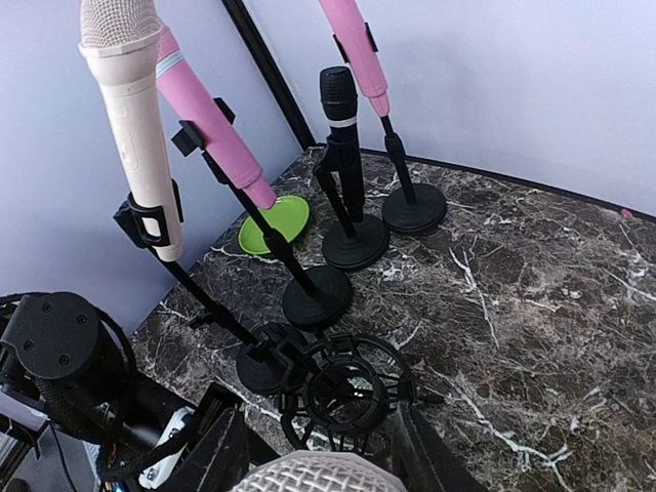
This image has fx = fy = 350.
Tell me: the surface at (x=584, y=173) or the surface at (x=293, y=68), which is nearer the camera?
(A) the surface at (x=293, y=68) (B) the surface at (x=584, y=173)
B
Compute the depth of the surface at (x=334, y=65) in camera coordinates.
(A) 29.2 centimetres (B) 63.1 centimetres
B
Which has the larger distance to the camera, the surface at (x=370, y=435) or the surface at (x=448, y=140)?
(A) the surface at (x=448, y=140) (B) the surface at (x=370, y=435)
A
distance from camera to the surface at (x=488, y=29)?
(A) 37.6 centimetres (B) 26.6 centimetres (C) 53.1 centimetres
A
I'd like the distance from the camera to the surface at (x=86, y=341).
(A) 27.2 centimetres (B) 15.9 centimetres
B
